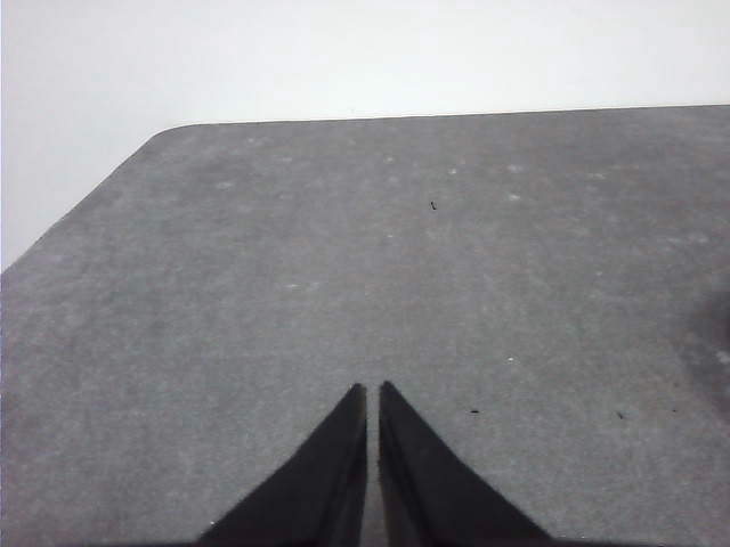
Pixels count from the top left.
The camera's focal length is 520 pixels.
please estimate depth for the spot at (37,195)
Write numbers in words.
seventy-three centimetres
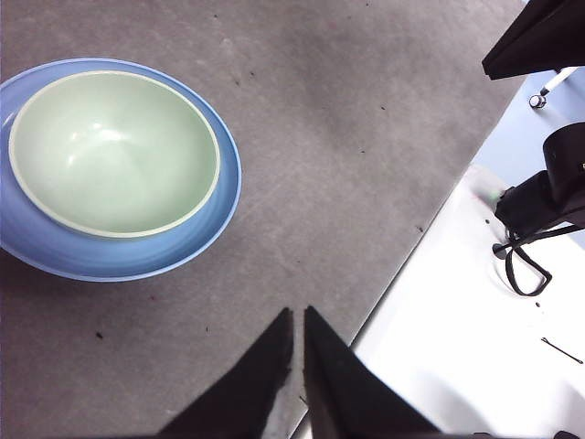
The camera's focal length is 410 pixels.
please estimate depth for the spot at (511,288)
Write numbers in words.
forty-seven centimetres
